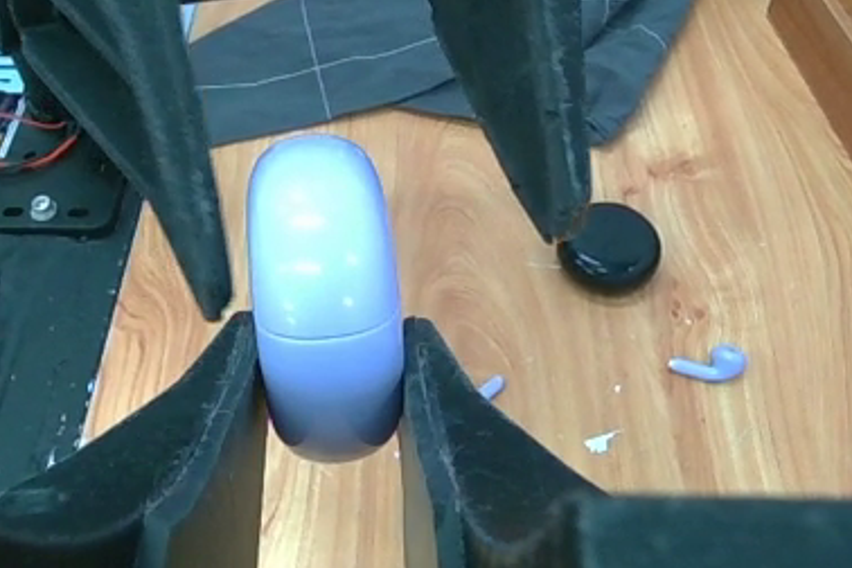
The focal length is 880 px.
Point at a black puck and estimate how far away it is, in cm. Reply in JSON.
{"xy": [616, 251], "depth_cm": 41.3}
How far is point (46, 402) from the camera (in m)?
0.395
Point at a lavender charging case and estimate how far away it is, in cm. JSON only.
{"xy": [321, 235], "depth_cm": 11.8}
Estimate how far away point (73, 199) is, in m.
0.462
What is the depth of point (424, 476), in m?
0.086
